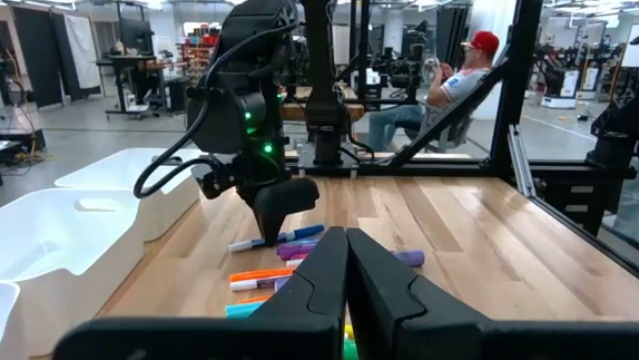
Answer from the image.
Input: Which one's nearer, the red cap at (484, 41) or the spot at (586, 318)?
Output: The spot at (586, 318)
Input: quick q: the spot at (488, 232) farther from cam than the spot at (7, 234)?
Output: Yep
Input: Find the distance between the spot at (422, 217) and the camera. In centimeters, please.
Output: ~57.0 centimetres
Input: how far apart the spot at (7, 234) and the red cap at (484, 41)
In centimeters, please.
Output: ~262.8 centimetres
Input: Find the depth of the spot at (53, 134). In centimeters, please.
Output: ~430.7 centimetres
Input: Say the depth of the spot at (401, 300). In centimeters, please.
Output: ~6.5 centimetres
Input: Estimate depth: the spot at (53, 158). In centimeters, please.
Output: ~347.5 centimetres
